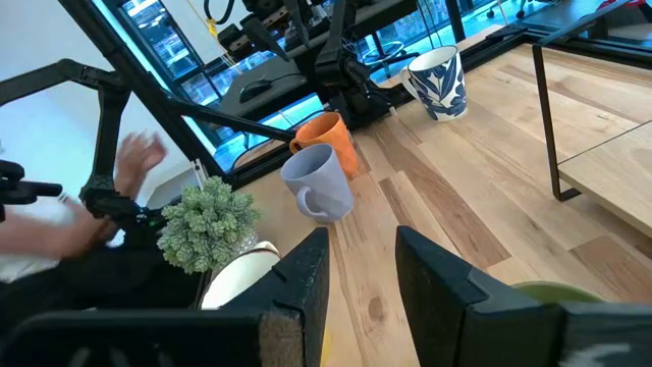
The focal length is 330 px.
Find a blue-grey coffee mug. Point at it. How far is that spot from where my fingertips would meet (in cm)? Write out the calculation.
Where the fingertips would meet: at (364, 240), depth ≈ 10.9 cm
Blue-grey coffee mug: at (433, 74), depth ≈ 53.1 cm
Ahead = object depth − fingertip depth = 53.1 − 10.9 = 42.2 cm
Right of the fingertips ≈ 15.3 cm
Down from the fingertips ≈ -19.4 cm
Total distance = √(ahead² + right² + down²) = √(42.2² + 15.3² + (-19.4)²) = 48.9 cm
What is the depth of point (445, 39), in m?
3.082
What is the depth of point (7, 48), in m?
2.401
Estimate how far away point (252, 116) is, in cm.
104.2
